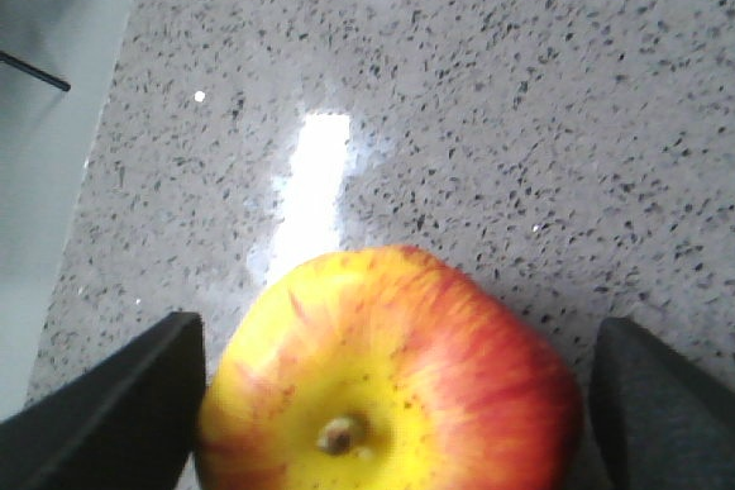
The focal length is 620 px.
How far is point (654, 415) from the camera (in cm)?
8.8
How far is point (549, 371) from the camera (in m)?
0.097
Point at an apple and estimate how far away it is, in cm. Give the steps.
Position in the image: (381, 395)
Endpoints: (210, 386), (576, 386)
Size in pixels = 576 - 210 = 366 px
Physical size: about 6.0 cm
Depth = focal length * physical size / size in pixels = 620 * 6.0 / 366 = 10.2 cm
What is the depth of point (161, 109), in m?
0.204
